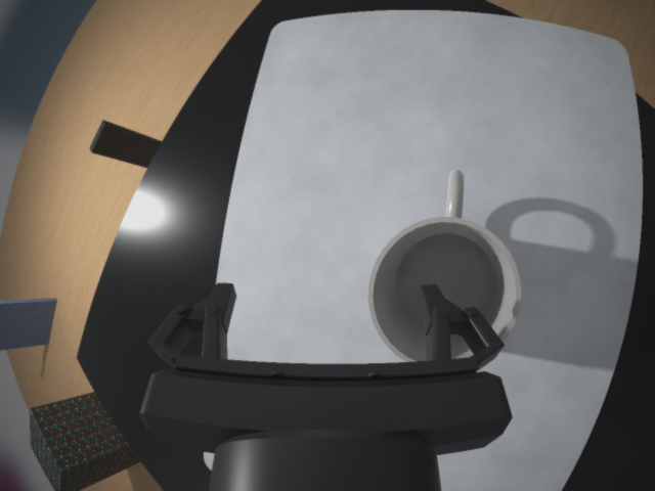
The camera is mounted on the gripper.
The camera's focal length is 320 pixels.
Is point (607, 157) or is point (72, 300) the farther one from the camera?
point (72, 300)
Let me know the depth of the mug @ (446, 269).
24.3 cm
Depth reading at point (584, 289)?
20.2 cm
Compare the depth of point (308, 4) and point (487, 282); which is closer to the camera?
point (487, 282)
